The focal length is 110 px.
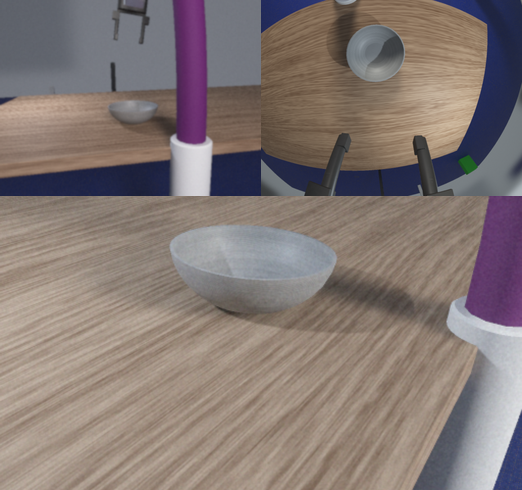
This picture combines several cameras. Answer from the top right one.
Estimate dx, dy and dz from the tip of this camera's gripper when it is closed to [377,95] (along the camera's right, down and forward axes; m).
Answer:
(-0.039, -0.055, 0.255)

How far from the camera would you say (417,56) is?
338 mm

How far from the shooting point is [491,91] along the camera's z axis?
133.1 cm

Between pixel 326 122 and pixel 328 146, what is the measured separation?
15.9cm

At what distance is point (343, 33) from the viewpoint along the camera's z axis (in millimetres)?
270

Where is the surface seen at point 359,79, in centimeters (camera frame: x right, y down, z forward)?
(-10.4, -6.1, 34.0)

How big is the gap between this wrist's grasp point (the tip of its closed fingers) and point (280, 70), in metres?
0.483

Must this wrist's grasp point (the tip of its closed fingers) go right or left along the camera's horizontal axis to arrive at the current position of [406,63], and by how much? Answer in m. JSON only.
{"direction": "right", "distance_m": 0.062}

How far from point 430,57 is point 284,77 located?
0.569 metres

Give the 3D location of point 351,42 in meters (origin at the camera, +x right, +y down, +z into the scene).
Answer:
(-0.107, -0.151, 0.253)

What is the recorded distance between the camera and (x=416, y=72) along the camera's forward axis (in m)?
0.361

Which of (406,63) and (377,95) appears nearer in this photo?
(406,63)

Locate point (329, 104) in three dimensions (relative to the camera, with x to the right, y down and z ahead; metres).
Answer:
(-0.229, 0.026, 0.357)

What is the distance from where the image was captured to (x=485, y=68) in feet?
3.661

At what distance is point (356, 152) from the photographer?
1.576 feet

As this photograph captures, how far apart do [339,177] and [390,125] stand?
2181 mm

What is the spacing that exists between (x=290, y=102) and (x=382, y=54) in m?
0.435

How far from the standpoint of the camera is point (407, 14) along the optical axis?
0.274 m

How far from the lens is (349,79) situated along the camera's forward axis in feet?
1.097

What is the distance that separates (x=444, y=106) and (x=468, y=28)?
372 mm

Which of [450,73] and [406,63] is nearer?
[406,63]

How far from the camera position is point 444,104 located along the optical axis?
1.449ft

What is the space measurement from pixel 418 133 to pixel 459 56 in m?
0.389
